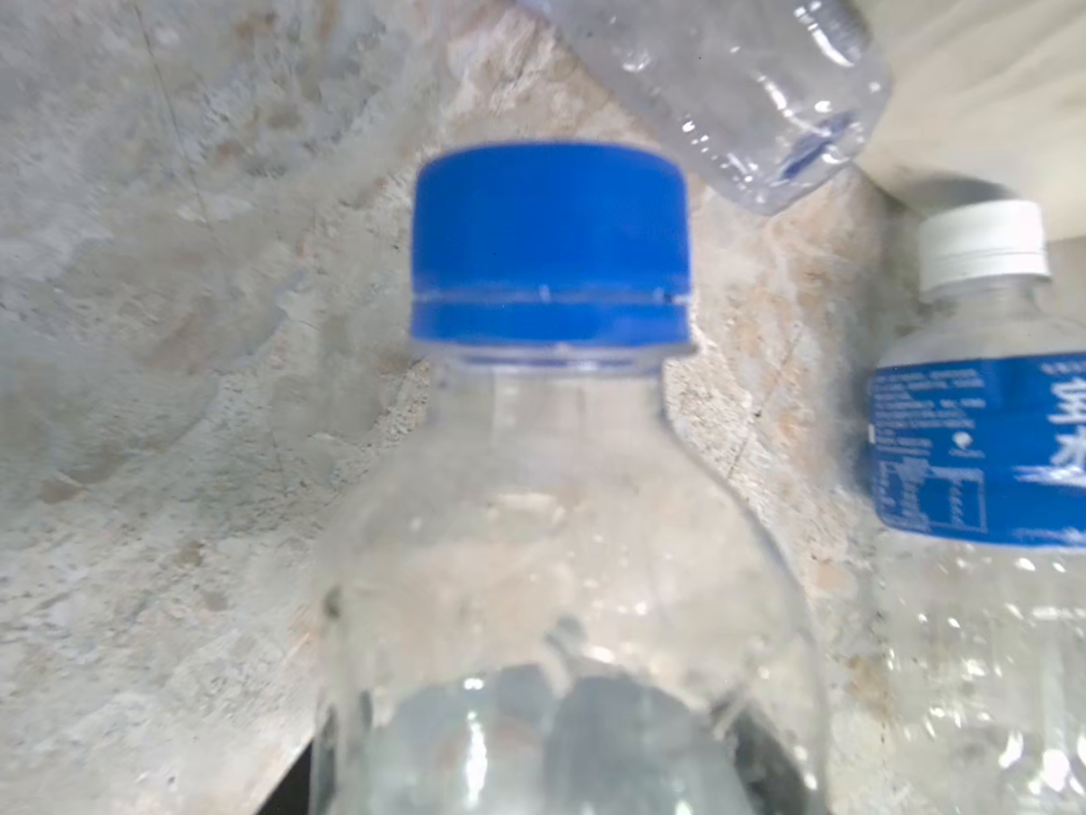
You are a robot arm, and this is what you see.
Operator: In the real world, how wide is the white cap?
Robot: Roughly 2.0 centimeters
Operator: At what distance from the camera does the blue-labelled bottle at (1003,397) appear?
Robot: Roughly 15.6 centimeters
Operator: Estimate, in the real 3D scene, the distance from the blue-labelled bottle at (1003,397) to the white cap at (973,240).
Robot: Roughly 4.5 centimeters
